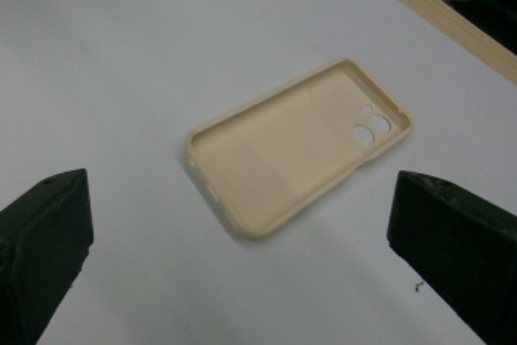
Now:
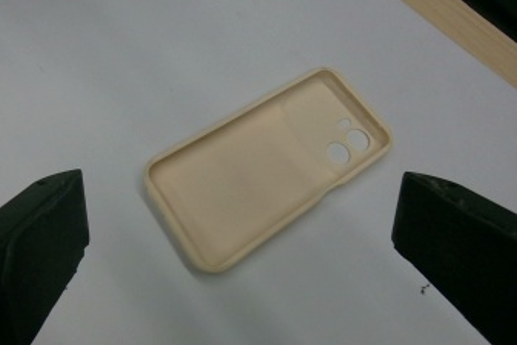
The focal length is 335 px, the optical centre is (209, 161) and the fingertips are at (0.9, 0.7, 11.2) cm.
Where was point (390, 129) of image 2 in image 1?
[410, 114]
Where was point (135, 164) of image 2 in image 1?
[177, 135]
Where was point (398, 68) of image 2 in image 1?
[411, 63]
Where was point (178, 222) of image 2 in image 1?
[219, 189]
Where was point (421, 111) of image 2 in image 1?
[435, 101]
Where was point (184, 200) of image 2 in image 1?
[225, 169]
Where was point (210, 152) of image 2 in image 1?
[247, 127]
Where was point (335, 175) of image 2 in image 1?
[361, 154]
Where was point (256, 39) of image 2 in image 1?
[281, 32]
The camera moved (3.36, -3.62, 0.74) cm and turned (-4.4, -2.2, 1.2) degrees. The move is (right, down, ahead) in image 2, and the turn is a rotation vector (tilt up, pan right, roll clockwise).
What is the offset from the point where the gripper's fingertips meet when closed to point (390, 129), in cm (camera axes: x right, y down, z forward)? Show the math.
Match in image 1: (410, 114)
Lens distortion: small
Without the rotation = (410, 114) rotated by (4.4, 2.2, -1.2) degrees = (430, 81)
Parallax in y = 81 - 129 = -48 px
Pixels from centre = 81 - 161 = -80 px
Depth = (focal length * move down - pixels from centre * move ahead) / parallax = (335 * (-3.62) - (-80) * 0.74) / (-48) = (-1212.7 - (-59.2)) / (-48) = -1153.5 / (-48) = 24.0 cm
Right of the camera = (x - centre x) * depth / focal length = (390 - 209) * 24.0 / 335 = 13.0 cm
Down from the camera = (y - centre y) * depth / focal length = (129 - 161) * 24.0 / 335 = -2.3 cm
Offset = (right, down, depth) - fingertips = (13.0, -2.3, 24.0) - (0.9, 0.7, 11.2) = (12.1, -3.0, 12.8) cm
Between the fingers? no
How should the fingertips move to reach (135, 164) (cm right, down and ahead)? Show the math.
Match in image 1: (177, 135)
Lens distortion: small
Without the rotation = (177, 135) rotated by (4.4, 2.2, -1.2) degrees = (189, 110)
Parallax in x = 189 - 135 = 54 px
Pixels from centre = 189 - 209 = -20 px
Depth = (focal length * move right - pixels from centre * move ahead) / parallax = (335 * 3.36 - (-20) * 0.74) / 54 = (1125.6 - (-14.8)) / 54 = 1140.4 / 54 = 21.1 cm
Right of the camera = (x - centre x) * depth / focal length = (135 - 209) * 21.1 / 335 = -4.7 cm
Down from the camera = (y - centre y) * depth / focal length = (164 - 161) * 21.1 / 335 = 0.2 cm
Offset = (right, down, depth) - fingertips = (-4.7, 0.2, 21.1) - (0.9, 0.7, 11.2) = (-5.6, -0.5, 9.9) cm
Between the fingers? no
